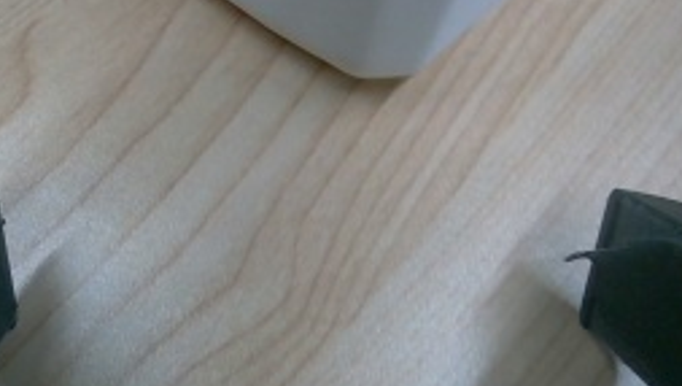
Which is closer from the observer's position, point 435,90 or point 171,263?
point 171,263

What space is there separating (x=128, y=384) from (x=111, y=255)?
0.072 ft

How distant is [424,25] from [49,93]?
70 mm

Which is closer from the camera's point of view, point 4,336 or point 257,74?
point 4,336

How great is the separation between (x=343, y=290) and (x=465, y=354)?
2.2 cm

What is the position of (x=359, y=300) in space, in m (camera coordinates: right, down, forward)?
(0.003, 0.018, 0.098)

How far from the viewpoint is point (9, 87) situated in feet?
0.349

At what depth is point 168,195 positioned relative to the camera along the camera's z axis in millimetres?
101

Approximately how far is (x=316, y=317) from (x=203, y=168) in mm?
34

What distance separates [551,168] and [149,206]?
0.241 ft

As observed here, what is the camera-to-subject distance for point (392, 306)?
9.8cm

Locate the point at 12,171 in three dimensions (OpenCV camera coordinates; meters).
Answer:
(-0.060, -0.004, 0.099)

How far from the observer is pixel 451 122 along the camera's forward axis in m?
0.116

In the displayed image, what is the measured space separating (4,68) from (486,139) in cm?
9.4

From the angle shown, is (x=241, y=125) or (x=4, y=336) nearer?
(x=4, y=336)

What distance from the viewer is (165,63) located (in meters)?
0.113

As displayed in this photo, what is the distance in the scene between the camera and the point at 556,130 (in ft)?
0.387

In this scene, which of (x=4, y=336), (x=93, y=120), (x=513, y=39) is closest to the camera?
(x=4, y=336)

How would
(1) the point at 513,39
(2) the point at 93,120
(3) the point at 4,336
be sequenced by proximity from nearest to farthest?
(3) the point at 4,336 → (2) the point at 93,120 → (1) the point at 513,39

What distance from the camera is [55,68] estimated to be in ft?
0.359

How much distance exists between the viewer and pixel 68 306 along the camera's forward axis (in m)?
0.090

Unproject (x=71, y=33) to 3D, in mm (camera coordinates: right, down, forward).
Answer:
(-55, -32, 113)

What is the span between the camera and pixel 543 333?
0.100m
